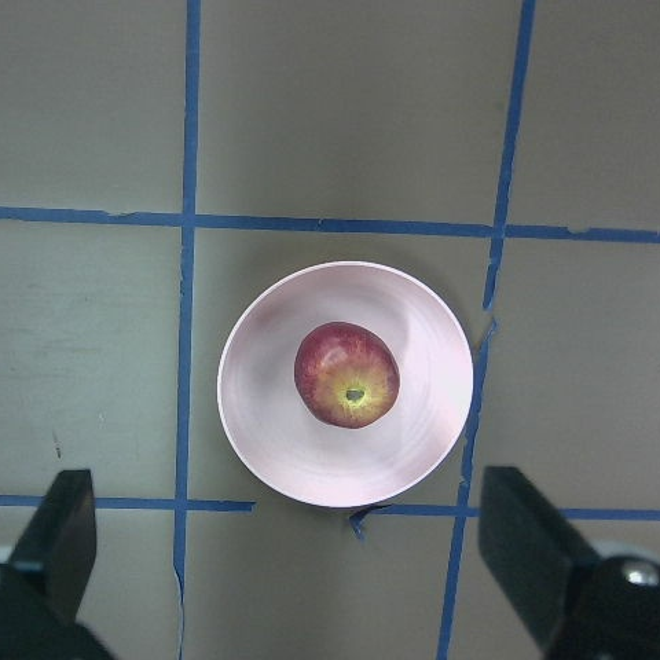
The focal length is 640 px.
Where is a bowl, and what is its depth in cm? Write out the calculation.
Position in the image: (321, 464)
Edges: (217, 384), (472, 384)
Span in pixels = 472 - 217 = 255 px
Physical span ≈ 19.4 cm
Distance = focal length × physical span / span in pixels = 640 × 19.4 / 255 = 48.7 cm
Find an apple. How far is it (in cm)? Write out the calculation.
Position in the image: (345, 367)
Edges: (314, 328), (375, 420)
Span in pixels = √((375 - 314)² + (420 - 328)²) = 110 px
Physical span ≈ 7.7 cm
Distance = focal length × physical span / span in pixels = 640 × 7.7 / 110 = 44.8 cm
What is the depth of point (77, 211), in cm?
48.2
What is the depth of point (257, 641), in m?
0.570
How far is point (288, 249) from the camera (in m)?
0.492
